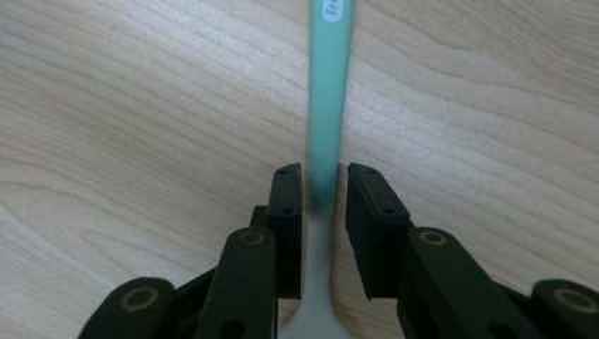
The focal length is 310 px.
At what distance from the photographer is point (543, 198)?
11.8 cm

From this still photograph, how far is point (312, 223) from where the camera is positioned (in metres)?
0.099

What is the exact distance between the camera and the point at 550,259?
120 millimetres

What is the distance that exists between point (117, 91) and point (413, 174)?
0.385 feet

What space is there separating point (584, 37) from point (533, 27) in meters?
0.019

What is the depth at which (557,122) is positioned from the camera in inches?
4.52

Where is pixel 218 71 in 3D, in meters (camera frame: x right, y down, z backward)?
(-0.030, -0.037, -0.115)

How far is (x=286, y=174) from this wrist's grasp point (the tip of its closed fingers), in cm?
2.6

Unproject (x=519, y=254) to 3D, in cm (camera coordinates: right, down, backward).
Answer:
(8.7, 3.4, -12.0)

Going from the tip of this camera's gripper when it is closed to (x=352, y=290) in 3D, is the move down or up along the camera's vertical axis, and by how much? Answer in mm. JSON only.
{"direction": "down", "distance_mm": 42}

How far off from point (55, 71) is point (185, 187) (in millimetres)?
66

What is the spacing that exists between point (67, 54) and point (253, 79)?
0.072m

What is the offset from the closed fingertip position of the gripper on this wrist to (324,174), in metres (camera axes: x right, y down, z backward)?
(-0.001, -0.005, 0.016)

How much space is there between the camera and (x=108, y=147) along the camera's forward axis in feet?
0.389

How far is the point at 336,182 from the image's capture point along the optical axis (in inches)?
3.94

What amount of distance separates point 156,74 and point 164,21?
0.064 ft

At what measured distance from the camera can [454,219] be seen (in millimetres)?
119

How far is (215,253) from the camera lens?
123 millimetres

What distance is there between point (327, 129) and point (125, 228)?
0.294ft

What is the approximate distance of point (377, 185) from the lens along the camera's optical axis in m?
0.084

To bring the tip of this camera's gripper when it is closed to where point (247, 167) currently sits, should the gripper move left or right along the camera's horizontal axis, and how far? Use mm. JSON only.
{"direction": "left", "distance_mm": 29}

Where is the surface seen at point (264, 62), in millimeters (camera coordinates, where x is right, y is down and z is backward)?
(-13, -40, -115)
